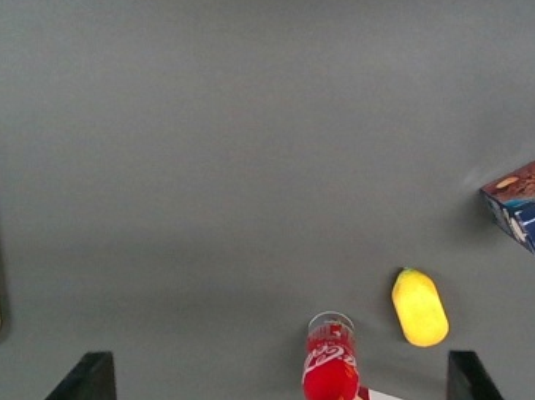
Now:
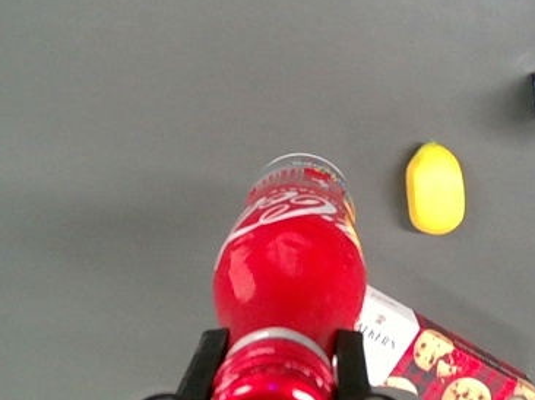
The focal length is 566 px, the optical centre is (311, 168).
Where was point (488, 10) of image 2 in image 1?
[429, 146]
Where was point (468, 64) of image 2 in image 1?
[423, 194]
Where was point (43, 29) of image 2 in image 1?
[71, 247]
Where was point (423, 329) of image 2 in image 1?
out of view
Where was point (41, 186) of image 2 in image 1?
hidden
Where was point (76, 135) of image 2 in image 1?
[115, 323]
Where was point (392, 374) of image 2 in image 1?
out of view
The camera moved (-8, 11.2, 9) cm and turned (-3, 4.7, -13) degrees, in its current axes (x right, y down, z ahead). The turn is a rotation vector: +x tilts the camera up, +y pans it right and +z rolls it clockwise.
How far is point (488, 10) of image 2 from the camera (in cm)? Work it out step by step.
In image 1: (429, 146)
Lens distortion: small
Without the rotation = (429, 146) rotated by (3, -4.7, 13) degrees = (387, 139)
Parallax in y = 139 - 10 = 129 px
Pixels from centre = 139 - 168 = -29 px
Depth = (focal length * move down - pixels from centre * move ahead) / parallax = (566 * 11.2 - (-29) * 9) / 129 = (6339.2 - (-261)) / 129 = 6600.2 / 129 = 51.2 cm
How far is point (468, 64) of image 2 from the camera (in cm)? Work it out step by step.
In image 1: (423, 194)
Lens distortion: small
Without the rotation = (423, 194) rotated by (3, -4.7, 13) degrees = (370, 183)
Parallax in y = 183 - 64 = 119 px
Pixels from centre = 183 - 168 = 15 px
Depth = (focal length * move down - pixels from centre * move ahead) / parallax = (566 * 11.2 - 15 * 9) / 119 = (6339.2 - 135) / 119 = 6204.2 / 119 = 52.1 cm
